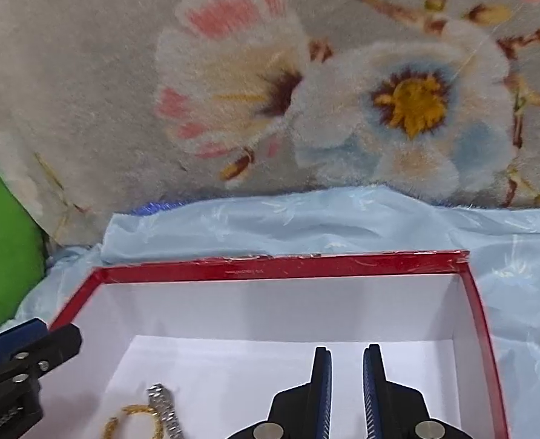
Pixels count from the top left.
- Is the camera closer to point (387, 8) than to point (191, 80)? Write 1 for yes and 0 for no.
= 1
- Depth reading at point (393, 425) in mm? Just the number.
= 73
- Along the viewing direction, how far away is point (281, 306) in mm? Just the number.
= 289
